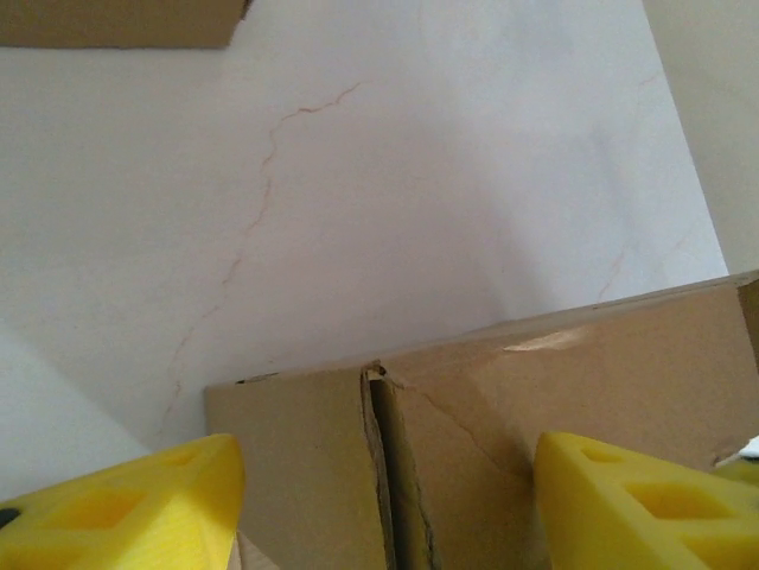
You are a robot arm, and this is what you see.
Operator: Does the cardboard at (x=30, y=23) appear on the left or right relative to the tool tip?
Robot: left
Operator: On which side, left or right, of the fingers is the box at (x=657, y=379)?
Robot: right
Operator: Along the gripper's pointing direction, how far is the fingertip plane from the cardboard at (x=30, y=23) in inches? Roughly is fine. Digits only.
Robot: 6
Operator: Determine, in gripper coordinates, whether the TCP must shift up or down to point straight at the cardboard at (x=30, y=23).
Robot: up
